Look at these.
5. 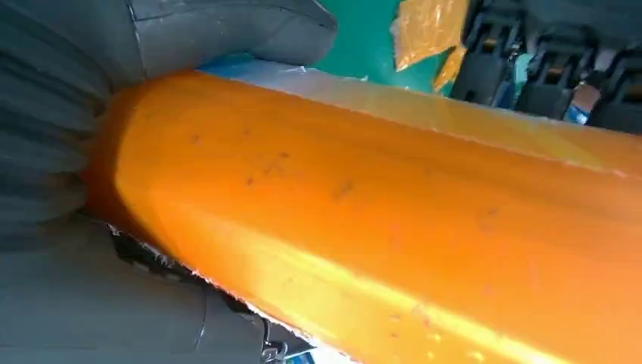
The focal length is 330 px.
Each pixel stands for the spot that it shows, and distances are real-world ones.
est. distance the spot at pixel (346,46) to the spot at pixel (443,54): 200 mm
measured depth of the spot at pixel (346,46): 376 mm
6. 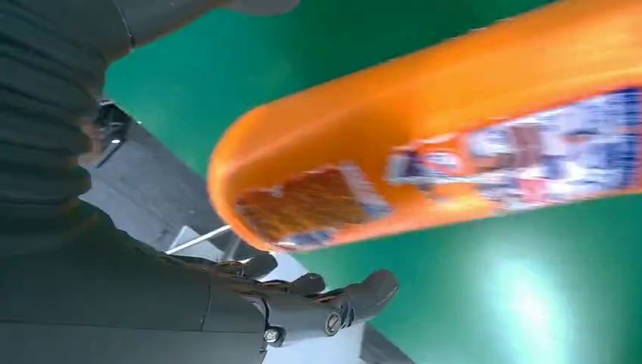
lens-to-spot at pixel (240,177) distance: 169 mm
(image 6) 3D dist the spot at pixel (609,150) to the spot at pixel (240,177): 151 mm
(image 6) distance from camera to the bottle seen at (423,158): 128 mm
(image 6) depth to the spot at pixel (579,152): 110 mm
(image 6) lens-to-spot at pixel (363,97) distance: 136 mm
